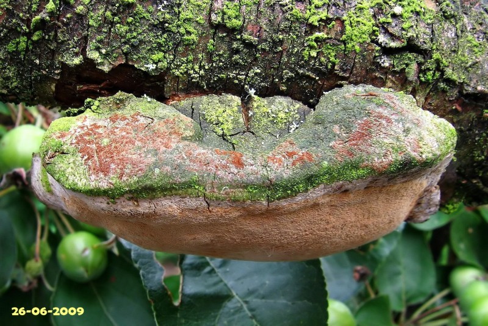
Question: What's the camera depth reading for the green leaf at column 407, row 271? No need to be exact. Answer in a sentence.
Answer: It's 12 in away.

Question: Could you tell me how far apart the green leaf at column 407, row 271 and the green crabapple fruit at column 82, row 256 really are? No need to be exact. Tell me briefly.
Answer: 6 in or so.

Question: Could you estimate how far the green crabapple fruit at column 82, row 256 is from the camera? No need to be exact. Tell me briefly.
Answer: Close to 9 in.

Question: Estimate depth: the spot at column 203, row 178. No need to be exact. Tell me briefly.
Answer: Looks like 6 in.

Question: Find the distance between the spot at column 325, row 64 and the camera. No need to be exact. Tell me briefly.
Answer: About 7 in from the camera.

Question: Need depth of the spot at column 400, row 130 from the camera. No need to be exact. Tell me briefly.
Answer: Maybe 6 in.

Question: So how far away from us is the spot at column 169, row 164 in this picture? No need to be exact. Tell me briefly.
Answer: 6 in or so.

